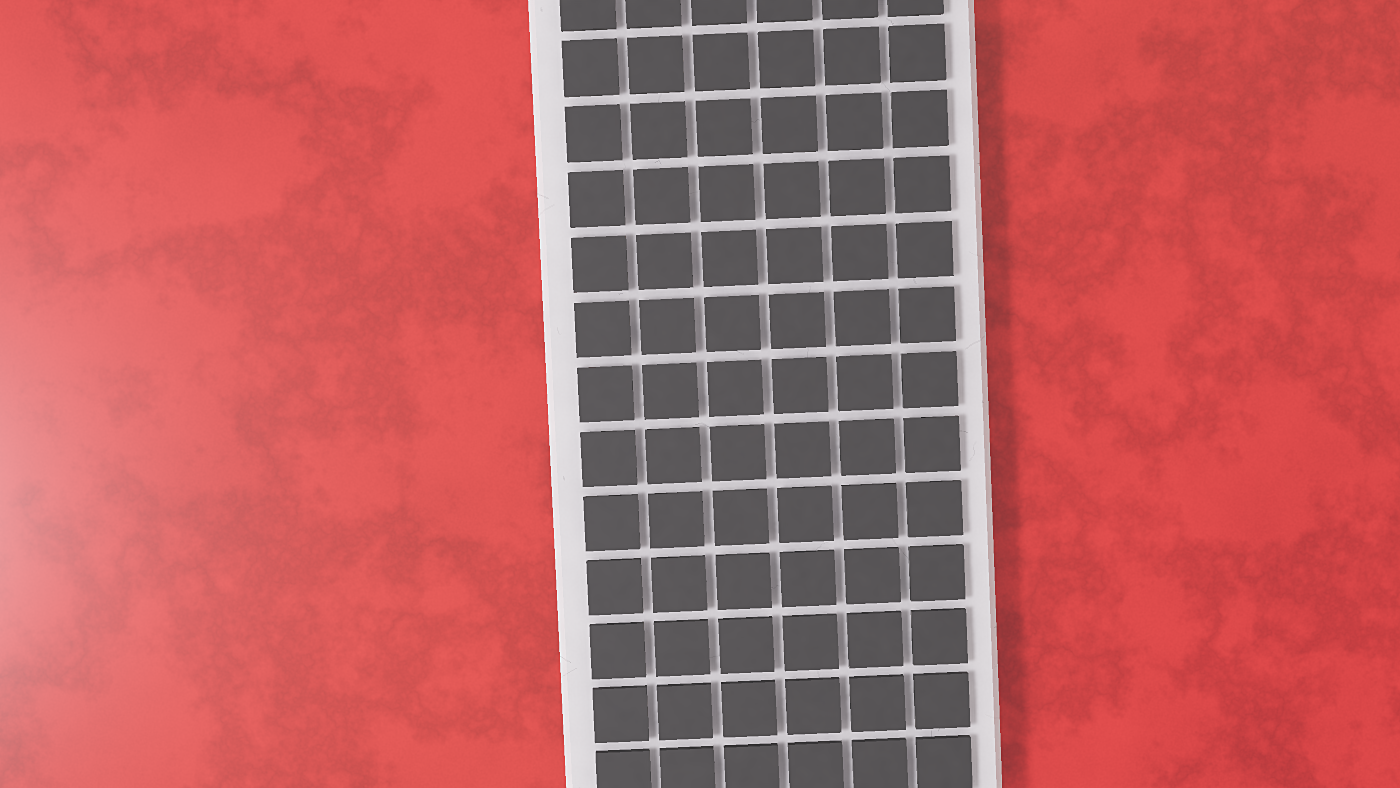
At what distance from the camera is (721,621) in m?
0.521

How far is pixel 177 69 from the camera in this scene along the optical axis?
53.1 cm

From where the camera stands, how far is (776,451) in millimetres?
519

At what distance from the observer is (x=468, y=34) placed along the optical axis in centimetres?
53.0

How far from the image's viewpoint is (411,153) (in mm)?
532

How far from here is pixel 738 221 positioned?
1.701ft

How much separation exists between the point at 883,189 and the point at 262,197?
186mm

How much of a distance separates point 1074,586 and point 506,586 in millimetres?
172

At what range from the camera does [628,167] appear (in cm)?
51.8

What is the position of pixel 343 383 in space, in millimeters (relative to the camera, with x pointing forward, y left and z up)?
(535, 108, 3)

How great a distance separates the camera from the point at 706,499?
52.3 centimetres

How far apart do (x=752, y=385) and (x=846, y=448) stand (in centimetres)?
3.3

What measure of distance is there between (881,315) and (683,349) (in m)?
0.059

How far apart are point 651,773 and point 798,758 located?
0.044m

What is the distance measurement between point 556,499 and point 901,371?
108 mm

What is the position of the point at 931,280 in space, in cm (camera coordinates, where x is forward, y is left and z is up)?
(51.9, -6.8, 3.3)

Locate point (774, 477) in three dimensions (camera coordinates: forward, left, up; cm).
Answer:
(52.2, -2.2, -2.5)

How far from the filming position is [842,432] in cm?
51.8
